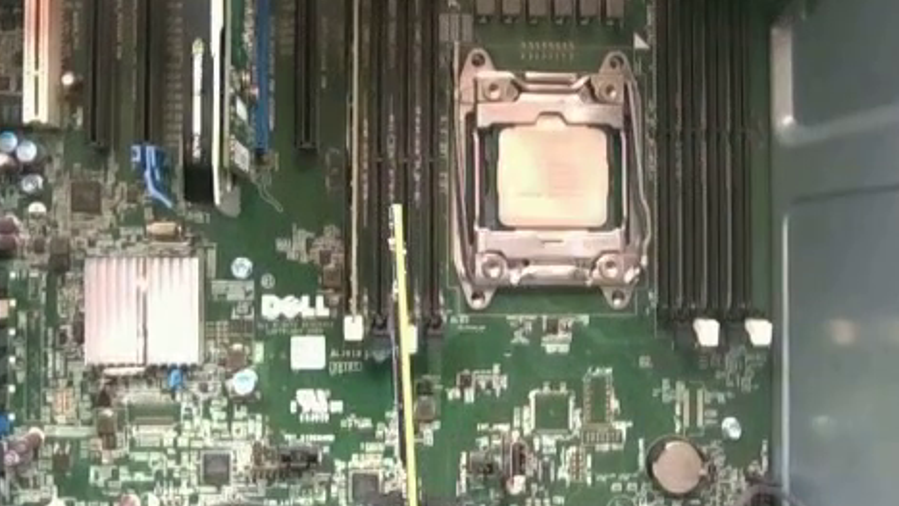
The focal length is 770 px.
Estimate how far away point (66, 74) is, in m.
0.288
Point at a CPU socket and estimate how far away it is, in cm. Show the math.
Location: (549, 197)
Opposite edges: (550, 74), (550, 287)
Apparent span = 287 − 74 = 213 px
Real span ≈ 8.4 cm
Distance = focal length × real span / apparent span = 770 × 8.4 / 213 = 30.4 cm
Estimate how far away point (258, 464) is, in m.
0.298
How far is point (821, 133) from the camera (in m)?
0.279
